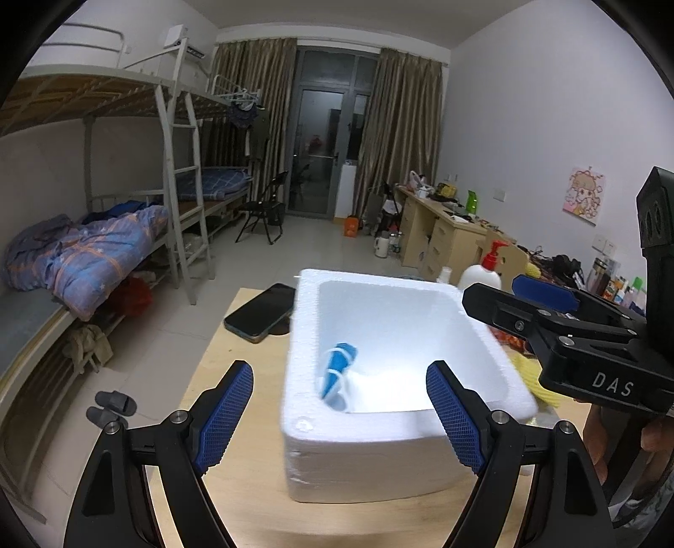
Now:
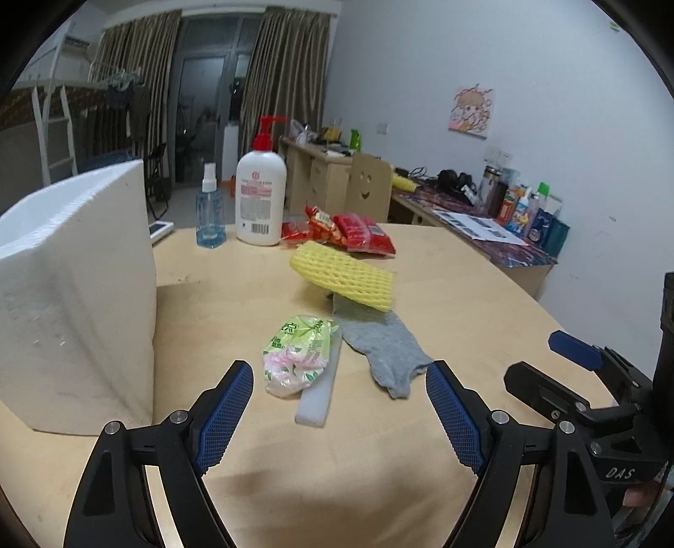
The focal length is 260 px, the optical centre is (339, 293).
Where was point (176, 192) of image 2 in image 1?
[289, 217]
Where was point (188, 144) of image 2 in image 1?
[300, 173]
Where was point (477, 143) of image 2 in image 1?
[587, 229]
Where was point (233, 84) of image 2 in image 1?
[351, 123]
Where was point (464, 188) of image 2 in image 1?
[575, 275]
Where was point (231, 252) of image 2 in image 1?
hidden
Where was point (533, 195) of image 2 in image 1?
[629, 288]
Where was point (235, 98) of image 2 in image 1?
[353, 136]
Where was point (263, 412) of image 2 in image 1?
hidden
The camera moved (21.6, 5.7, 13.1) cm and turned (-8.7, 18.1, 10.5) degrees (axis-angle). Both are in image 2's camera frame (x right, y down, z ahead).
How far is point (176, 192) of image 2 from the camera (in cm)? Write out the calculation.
In image 1: (289, 217)
Lens distortion: too large to triangulate
Estimated depth ≈ 280.1 cm
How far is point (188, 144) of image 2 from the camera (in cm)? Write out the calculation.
In image 1: (300, 173)
Lens distortion: too large to triangulate
Estimated depth ≈ 263.4 cm
